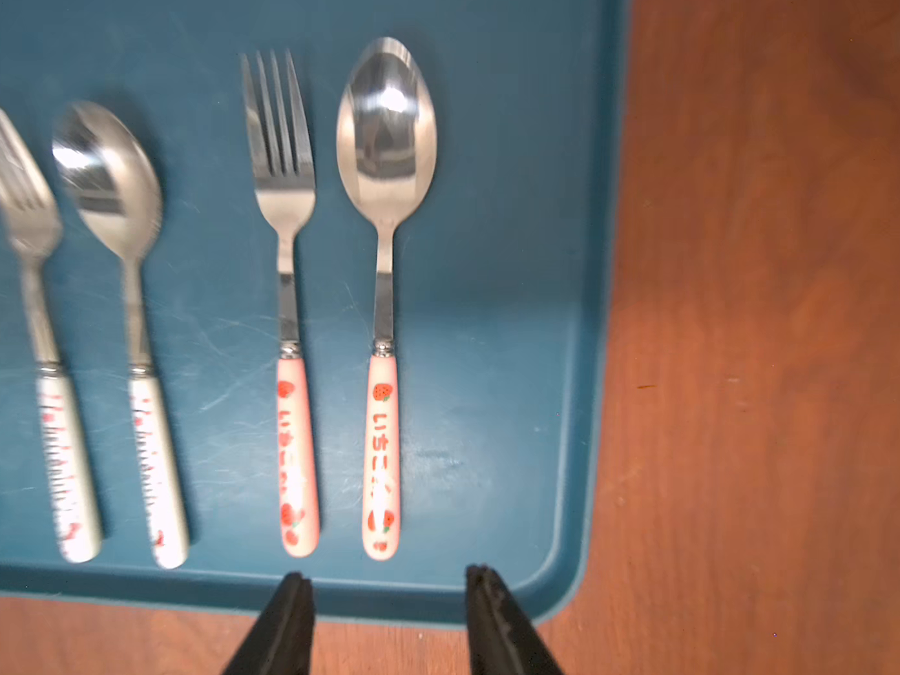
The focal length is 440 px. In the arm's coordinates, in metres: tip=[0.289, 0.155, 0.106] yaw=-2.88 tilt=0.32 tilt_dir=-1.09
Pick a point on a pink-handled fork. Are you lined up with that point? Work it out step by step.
Pink-handled fork: pixel (290, 373)
Spot straight below the gripper: (413, 445)
Offset right in the picture ≈ -0.049 m
Offset up in the picture ≈ 0.030 m
Picture right, in the arm's axes = (cos(yaw), sin(yaw)) = (cos(-2.88), sin(-2.88)) = (-0.966, -0.259)
Picture up, in the arm's axes = (-sin(yaw), cos(yaw)) = (0.259, -0.966)
Move = offset right × picture right + offset up × picture up = -0.049 × (-0.966, -0.259) + 0.030 × (0.259, -0.966) = (0.055, -0.016) m
Target = tip + move = (0.289, 0.155) + (0.055, -0.016) = (0.344, 0.139) m
Distance to move = √(0.055² + (-0.016)²) = 0.057 m
Lined up (within 0.02 m)? 0.057 ≥ 0.02, so no
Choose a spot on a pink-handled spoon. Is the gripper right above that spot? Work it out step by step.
Pink-handled spoon: pixel (384, 305)
Spot straight below the gripper: (413, 445)
Offset right in the picture ≈ -0.012 m
Offset up in the picture ≈ 0.055 m
Picture right, in the arm's axes = (cos(yaw), sin(yaw)) = (cos(-2.88), sin(-2.88)) = (-0.966, -0.259)
Picture up, in the arm's axes = (-sin(yaw), cos(yaw)) = (0.259, -0.966)
Move = offset right × picture right + offset up × picture up = -0.012 × (-0.966, -0.259) + 0.055 × (0.259, -0.966) = (0.026, -0.050) m
Target = tip + move = (0.289, 0.155) + (0.026, -0.050) = (0.315, 0.105) m
Distance to move = √(0.026² + (-0.050)²) = 0.056 m
Lined up (within 0.02 m)? 0.056 ≥ 0.02, so no
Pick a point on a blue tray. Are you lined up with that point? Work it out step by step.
Blue tray: pixel (533, 170)
Spot straight below the gripper: (413, 445)
Offset right in the picture ≈ 0.044 m
Offset up in the picture ≈ 0.102 m
Picture right, in the arm's axes = (cos(yaw), sin(yaw)) = (cos(-2.88), sin(-2.88)) = (-0.966, -0.259)
Picture up, in the arm's axes = (-sin(yaw), cos(yaw)) = (0.259, -0.966)
Move = offset right × picture right + offset up × picture up = 0.044 × (-0.966, -0.259) + 0.102 × (0.259, -0.966) = (-0.016, -0.110) m
Target = tip + move = (0.289, 0.155) + (-0.016, -0.110) = (0.273, 0.045) m
Distance to move = √((-0.016)² + (-0.110)²) = 0.111 m
Lined up (within 0.02 m)? 0.111 ≥ 0.02, so no
